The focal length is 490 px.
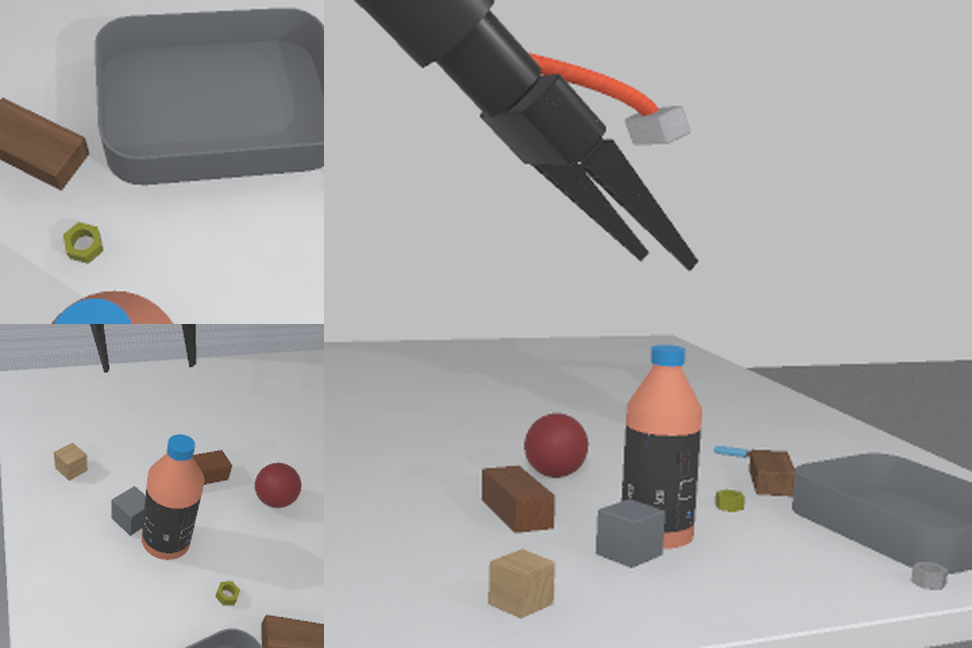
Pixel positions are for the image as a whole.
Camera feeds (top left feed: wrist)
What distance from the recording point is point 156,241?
37.4 centimetres

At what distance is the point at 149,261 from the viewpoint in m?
0.366

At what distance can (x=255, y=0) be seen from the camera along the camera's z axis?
50.9 cm

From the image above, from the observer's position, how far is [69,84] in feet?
1.498

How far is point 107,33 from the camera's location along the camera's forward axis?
17.44 inches
